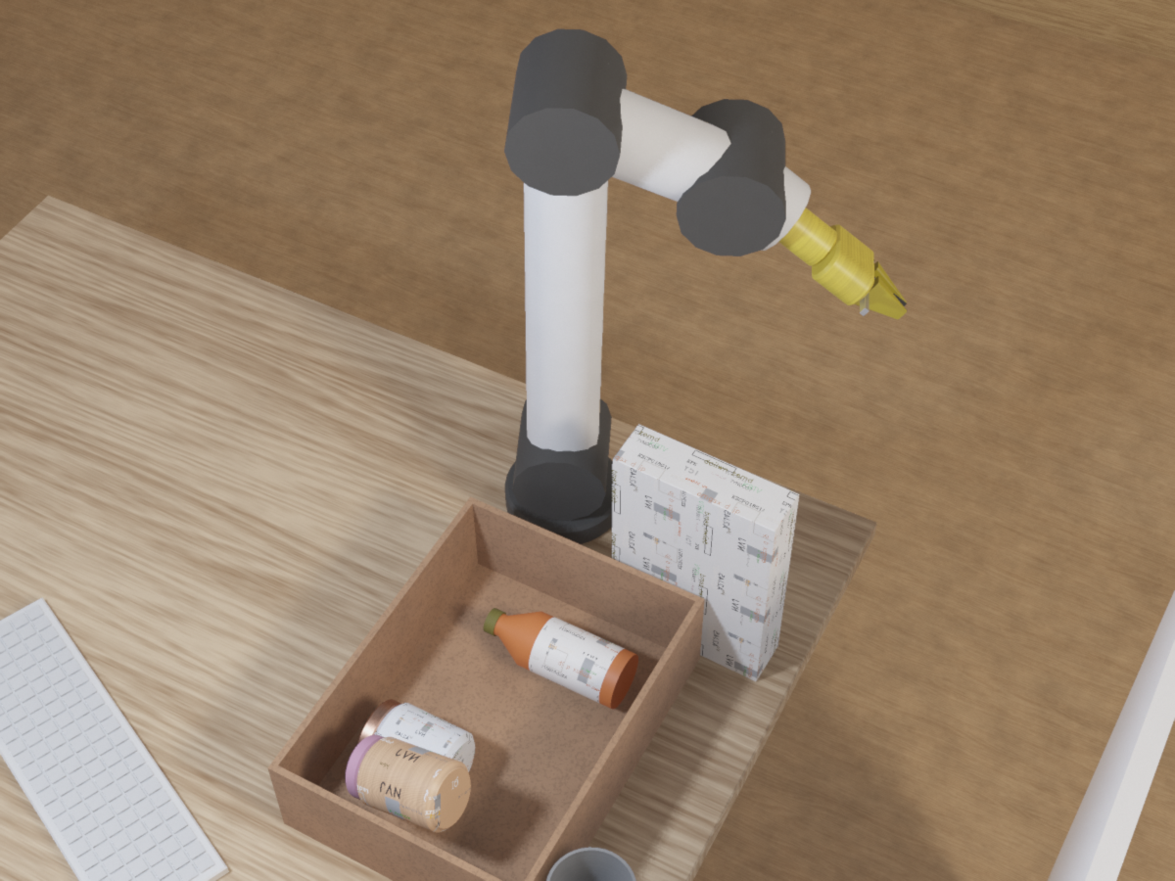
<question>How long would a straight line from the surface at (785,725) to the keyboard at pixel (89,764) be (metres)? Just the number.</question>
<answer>1.45</answer>
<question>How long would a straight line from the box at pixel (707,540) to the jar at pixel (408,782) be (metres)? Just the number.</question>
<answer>0.40</answer>
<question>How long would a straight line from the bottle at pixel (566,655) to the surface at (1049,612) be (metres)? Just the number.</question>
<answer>1.53</answer>
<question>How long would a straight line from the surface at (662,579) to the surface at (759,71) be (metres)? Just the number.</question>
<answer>2.51</answer>
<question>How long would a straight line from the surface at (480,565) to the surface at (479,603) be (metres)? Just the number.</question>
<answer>0.06</answer>
